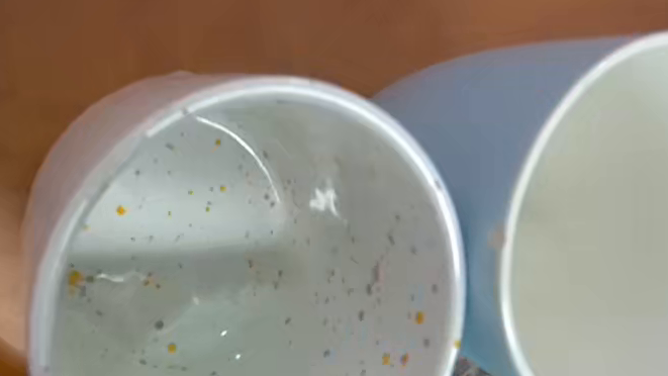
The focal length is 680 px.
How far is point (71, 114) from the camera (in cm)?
20.1
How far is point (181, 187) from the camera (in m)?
0.207
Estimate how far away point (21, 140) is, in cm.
19.7
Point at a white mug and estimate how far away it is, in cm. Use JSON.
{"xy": [243, 310], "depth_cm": 21.1}
